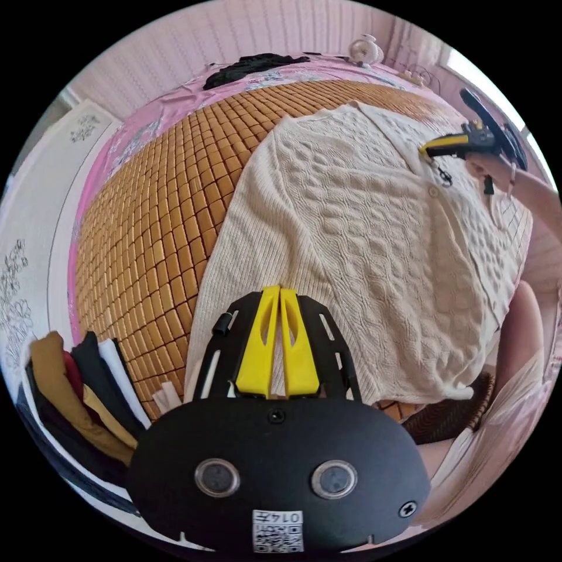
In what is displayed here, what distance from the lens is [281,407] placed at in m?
0.048

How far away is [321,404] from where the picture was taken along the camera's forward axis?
0.159 feet

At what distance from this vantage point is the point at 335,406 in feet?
0.156
